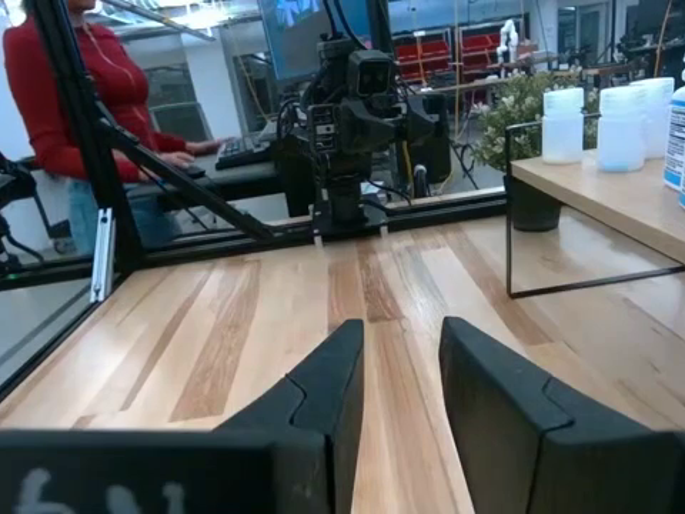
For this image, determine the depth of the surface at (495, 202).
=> 77.6 cm
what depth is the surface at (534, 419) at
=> 6.0 cm
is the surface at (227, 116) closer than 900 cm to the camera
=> yes
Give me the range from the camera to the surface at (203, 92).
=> 376.6 cm
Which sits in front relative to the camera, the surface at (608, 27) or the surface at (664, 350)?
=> the surface at (664, 350)
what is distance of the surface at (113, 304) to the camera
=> 65.4 cm
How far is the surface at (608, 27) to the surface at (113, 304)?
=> 388.8 cm
